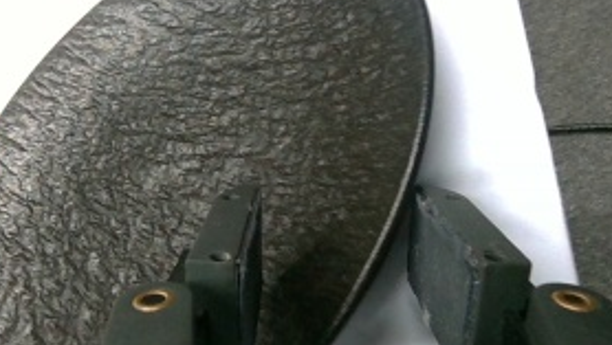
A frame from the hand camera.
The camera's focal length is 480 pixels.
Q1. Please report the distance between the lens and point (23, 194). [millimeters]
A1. ~195 mm

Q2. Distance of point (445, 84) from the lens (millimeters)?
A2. ~138 mm

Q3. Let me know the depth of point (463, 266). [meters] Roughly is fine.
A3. ~0.07 m

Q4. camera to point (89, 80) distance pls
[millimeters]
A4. ~214 mm

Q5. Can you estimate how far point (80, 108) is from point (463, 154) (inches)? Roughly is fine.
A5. ~6 in

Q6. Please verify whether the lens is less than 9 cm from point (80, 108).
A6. Nope

